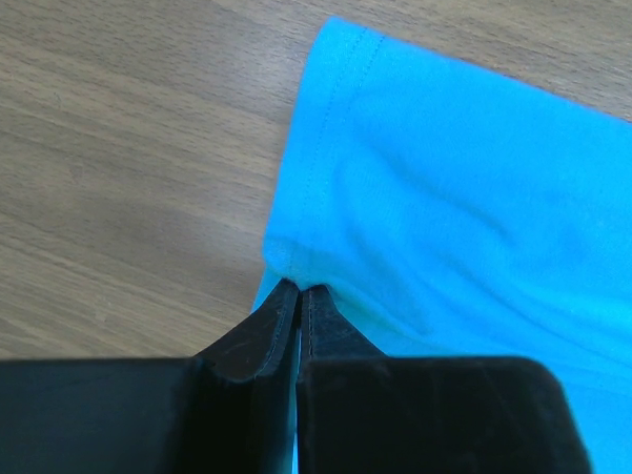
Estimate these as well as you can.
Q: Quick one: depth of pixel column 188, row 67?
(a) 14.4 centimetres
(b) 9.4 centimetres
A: (a)
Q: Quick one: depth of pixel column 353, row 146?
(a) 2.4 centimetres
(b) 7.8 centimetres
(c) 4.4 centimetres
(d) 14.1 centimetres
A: (d)
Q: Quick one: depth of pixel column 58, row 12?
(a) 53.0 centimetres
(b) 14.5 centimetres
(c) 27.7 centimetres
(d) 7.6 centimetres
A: (b)
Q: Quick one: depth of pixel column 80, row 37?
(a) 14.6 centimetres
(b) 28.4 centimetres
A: (a)
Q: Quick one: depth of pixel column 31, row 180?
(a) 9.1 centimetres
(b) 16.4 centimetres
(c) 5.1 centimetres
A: (b)
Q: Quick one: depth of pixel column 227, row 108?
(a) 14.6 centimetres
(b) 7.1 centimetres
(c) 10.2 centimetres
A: (a)
